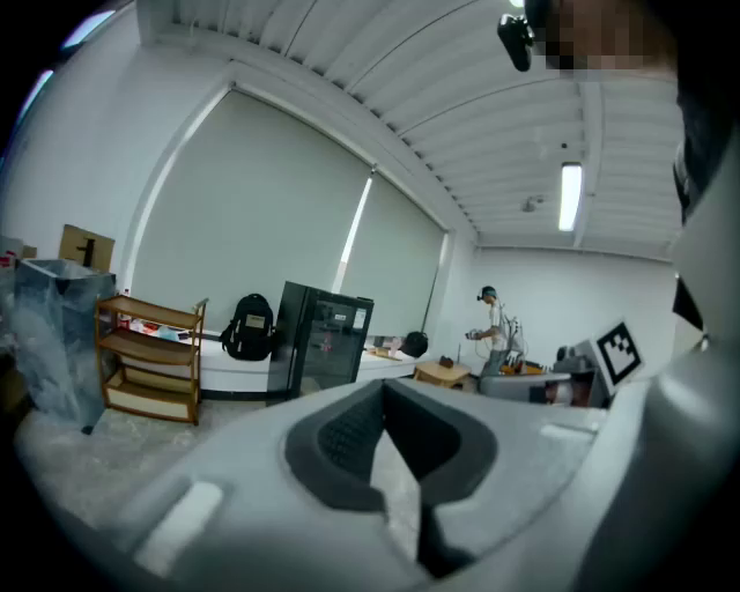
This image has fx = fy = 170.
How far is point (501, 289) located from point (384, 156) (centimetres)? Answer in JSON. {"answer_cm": 298.7}
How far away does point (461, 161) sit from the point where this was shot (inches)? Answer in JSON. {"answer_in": 63.3}
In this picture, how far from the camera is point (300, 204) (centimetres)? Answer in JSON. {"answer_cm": 135.6}
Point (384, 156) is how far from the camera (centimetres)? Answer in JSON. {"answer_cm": 163.5}
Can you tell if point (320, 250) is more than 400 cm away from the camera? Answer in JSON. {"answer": false}
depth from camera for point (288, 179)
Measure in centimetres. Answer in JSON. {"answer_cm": 124.5}
